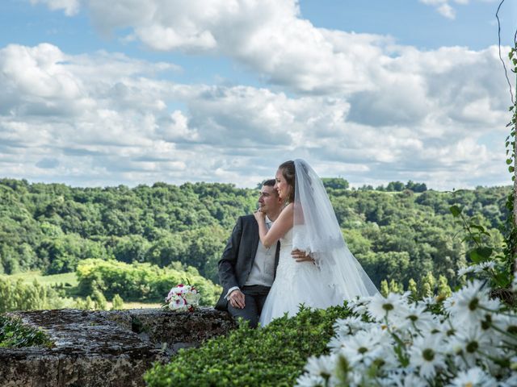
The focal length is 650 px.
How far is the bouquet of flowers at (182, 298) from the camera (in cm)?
435.5
